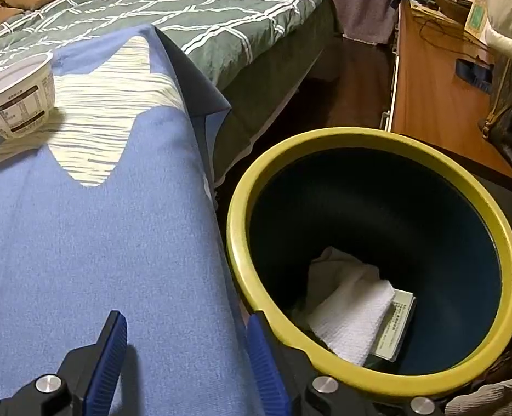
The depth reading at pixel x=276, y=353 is 9.3 cm.
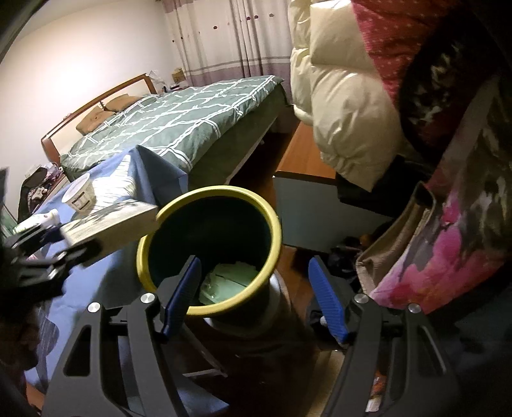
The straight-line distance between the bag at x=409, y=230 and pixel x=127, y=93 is 322.3 cm.
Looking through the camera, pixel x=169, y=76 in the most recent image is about 263.9 cm away.
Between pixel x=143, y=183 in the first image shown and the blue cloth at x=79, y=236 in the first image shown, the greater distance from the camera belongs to pixel x=143, y=183 in the first image shown.
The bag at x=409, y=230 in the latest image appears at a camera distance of 16.1 cm.
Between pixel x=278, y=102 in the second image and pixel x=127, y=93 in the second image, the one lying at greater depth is pixel x=127, y=93 in the second image.
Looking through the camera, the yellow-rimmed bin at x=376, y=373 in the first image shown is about 15.0 cm away.
